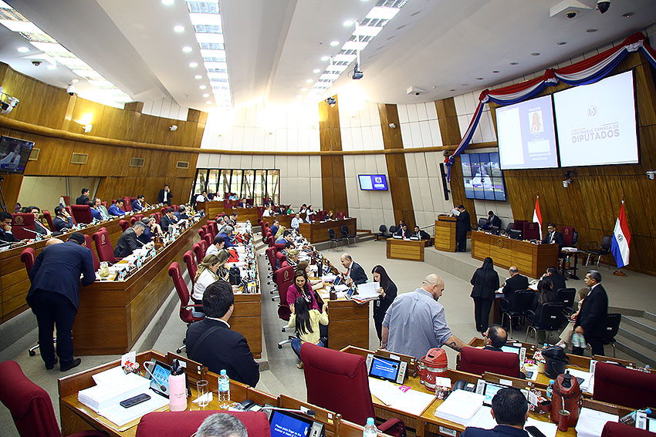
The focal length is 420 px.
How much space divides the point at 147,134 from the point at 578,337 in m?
15.3

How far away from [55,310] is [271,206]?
599 inches

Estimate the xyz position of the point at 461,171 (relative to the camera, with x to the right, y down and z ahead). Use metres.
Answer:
(5.00, -1.77, 15.84)

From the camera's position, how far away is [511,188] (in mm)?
13617

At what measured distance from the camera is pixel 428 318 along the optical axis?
12.0 feet

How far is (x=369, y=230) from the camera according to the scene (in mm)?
19719

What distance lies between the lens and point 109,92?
42.3 feet

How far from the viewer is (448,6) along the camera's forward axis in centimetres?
880

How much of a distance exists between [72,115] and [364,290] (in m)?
10.4

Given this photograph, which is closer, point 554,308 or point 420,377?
point 420,377

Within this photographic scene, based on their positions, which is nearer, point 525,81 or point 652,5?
point 652,5

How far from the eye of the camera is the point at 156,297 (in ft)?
19.8

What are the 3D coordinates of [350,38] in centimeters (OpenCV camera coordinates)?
(53, -419, 980)

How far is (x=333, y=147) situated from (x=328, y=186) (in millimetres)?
1850

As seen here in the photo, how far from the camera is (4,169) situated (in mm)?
8984

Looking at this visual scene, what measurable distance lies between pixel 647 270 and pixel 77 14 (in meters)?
12.9

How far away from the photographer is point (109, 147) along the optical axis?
14203mm

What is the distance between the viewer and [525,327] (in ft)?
24.9

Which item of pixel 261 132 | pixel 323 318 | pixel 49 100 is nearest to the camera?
pixel 323 318

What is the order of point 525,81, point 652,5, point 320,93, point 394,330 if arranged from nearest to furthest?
point 394,330, point 652,5, point 525,81, point 320,93

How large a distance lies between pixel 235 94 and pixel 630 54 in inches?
474

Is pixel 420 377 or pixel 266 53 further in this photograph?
pixel 266 53

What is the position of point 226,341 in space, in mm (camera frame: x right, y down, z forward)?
(-696, 842, 2895)
